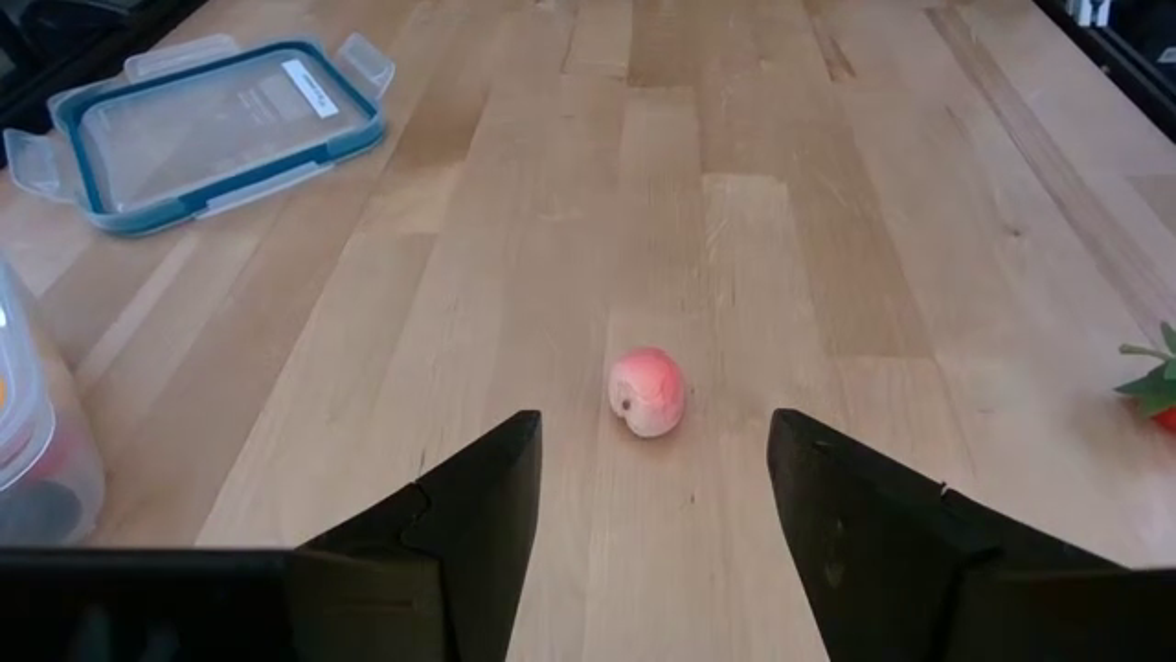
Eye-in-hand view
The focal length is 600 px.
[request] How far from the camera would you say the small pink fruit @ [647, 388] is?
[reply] Approximately 0.218 meters
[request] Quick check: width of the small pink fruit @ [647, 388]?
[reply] Approximately 0.028 meters
